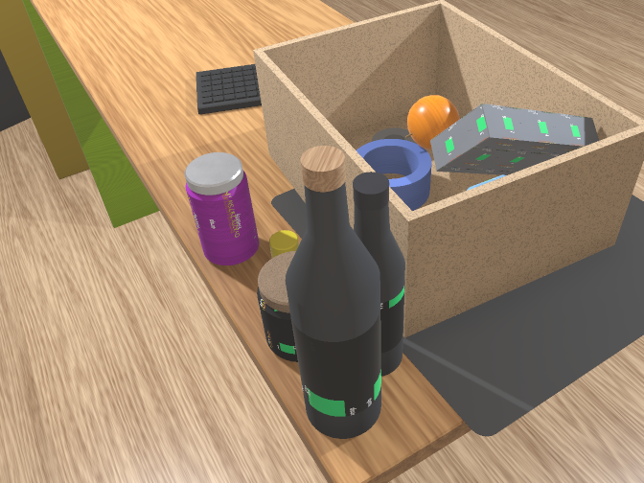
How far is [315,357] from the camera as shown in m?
0.52

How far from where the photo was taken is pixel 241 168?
28.05 inches

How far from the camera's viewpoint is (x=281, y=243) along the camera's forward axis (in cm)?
75.9

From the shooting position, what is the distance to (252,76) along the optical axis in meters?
1.10

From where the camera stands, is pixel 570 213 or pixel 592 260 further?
pixel 592 260

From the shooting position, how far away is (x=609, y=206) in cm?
69.8

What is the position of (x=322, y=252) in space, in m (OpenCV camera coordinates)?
(0.000, 0.008, 0.454)

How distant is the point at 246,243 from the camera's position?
762 mm

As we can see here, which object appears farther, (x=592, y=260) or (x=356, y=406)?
(x=592, y=260)

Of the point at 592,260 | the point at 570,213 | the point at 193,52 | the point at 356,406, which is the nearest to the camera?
the point at 356,406

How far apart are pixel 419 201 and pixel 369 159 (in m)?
0.10

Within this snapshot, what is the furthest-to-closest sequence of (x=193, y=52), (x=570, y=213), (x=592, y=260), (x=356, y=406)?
(x=193, y=52) → (x=592, y=260) → (x=570, y=213) → (x=356, y=406)

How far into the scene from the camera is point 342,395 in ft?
1.79

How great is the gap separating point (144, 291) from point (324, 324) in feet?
5.17

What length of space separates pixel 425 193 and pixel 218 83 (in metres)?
0.46

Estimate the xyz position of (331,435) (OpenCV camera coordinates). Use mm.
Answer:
(9, 186, 596)

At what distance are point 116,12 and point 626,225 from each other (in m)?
1.15

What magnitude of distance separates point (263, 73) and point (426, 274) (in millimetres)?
377

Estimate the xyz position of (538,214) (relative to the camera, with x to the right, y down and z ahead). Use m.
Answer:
(0.226, -0.029, 0.646)

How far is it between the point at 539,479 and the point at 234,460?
72.0cm

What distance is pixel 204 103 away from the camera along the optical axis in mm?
1047

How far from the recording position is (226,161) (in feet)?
2.37
